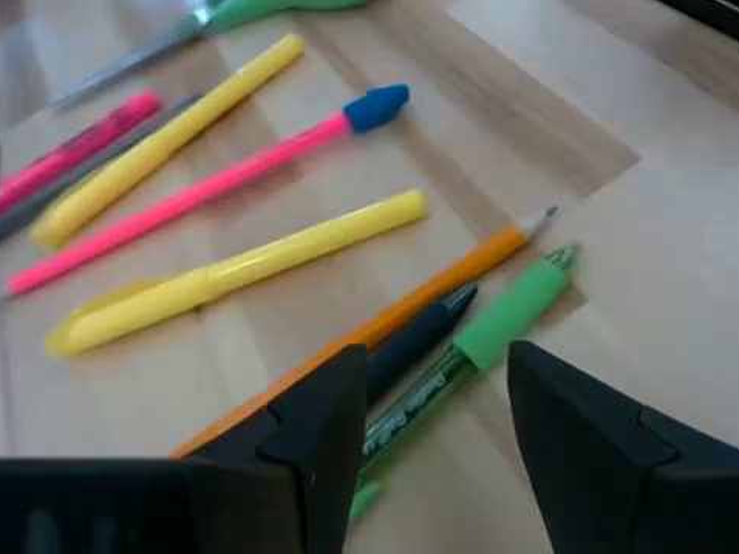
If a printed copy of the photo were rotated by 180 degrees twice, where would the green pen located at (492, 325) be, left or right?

right

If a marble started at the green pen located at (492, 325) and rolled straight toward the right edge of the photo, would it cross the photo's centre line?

no

